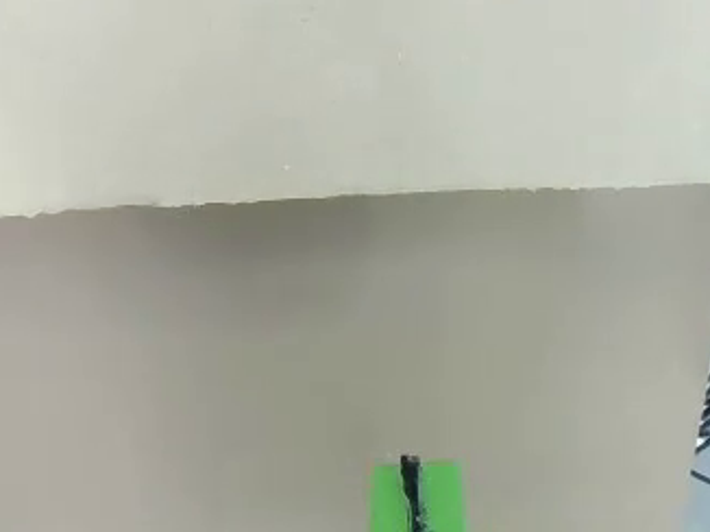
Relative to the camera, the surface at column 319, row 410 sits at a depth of 39 centimetres.
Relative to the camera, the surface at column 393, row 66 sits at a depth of 21 centimetres.
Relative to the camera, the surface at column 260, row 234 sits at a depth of 36 centimetres.
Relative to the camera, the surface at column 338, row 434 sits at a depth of 39 centimetres.
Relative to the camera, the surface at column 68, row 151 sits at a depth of 20 centimetres.
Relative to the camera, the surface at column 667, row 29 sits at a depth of 22 centimetres.
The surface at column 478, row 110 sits 21 centimetres from the camera.
